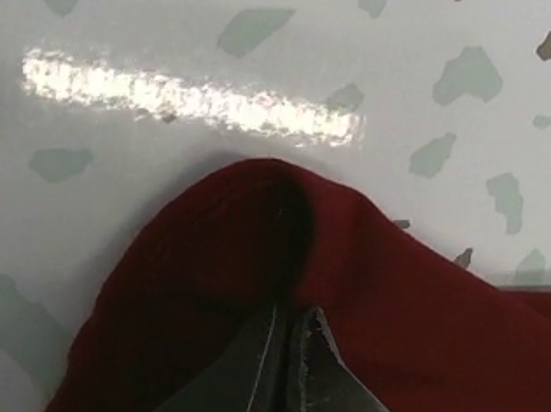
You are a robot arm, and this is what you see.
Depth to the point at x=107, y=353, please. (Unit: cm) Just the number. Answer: 14
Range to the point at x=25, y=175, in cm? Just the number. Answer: 13
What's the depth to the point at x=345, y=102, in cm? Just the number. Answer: 15
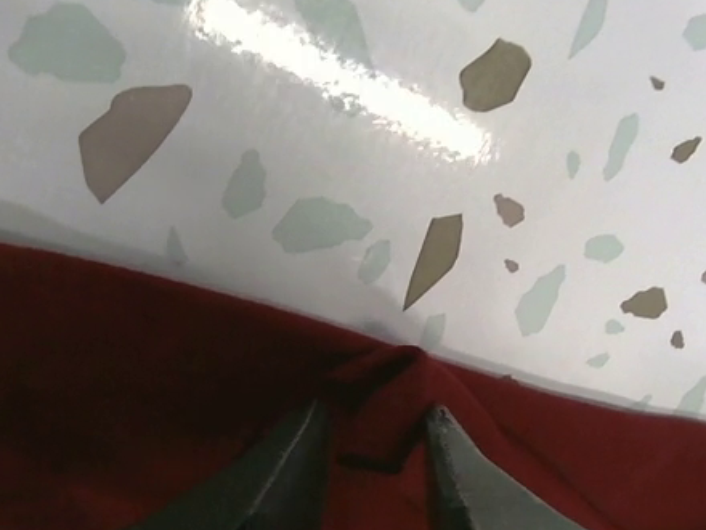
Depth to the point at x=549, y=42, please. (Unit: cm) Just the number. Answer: 15
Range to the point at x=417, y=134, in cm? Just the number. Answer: 14
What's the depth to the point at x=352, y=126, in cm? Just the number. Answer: 14
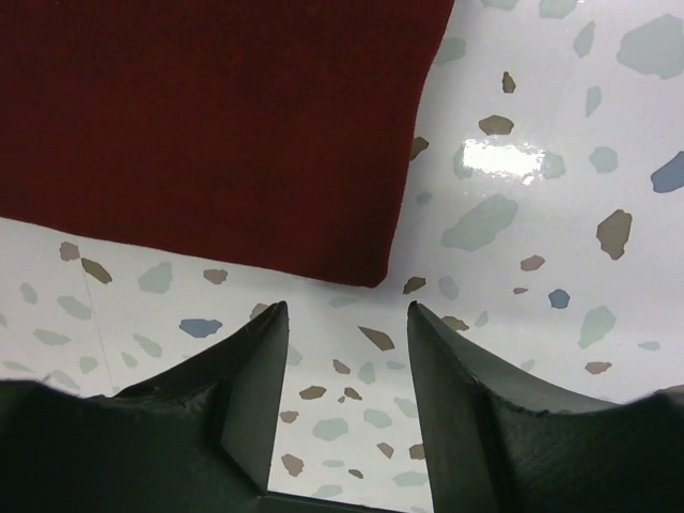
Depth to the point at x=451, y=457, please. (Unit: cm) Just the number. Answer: 9
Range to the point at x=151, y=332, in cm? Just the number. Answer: 19
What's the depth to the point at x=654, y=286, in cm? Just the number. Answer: 15
